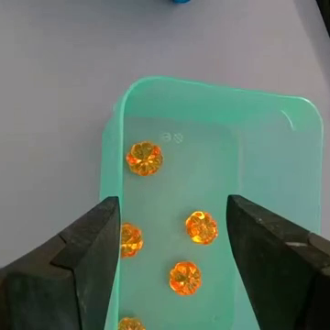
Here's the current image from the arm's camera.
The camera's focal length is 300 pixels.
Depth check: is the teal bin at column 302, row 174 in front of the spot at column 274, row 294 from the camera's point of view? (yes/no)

no

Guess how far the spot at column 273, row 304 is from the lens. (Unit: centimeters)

7.8cm

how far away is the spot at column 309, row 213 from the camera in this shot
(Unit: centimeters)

18.7cm

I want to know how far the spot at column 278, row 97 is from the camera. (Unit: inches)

6.8in

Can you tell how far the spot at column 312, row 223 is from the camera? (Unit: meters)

0.185m

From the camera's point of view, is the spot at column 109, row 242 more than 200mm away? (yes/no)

no

